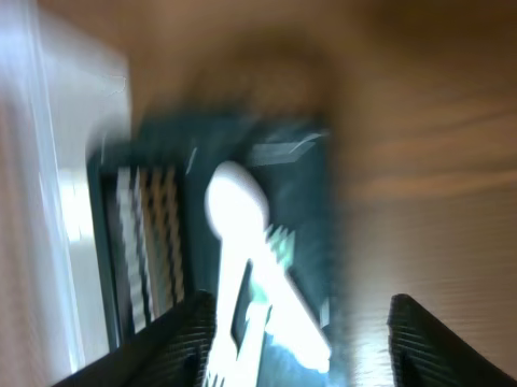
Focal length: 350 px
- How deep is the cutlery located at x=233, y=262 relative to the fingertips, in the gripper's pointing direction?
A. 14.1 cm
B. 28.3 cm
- A
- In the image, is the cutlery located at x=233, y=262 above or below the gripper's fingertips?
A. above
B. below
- A
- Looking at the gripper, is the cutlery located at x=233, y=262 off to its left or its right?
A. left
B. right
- A
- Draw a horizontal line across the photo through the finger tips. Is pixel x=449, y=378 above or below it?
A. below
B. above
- A
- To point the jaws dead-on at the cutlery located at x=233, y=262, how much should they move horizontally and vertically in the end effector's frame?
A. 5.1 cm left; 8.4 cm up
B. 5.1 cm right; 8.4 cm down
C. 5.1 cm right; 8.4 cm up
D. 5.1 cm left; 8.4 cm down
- D
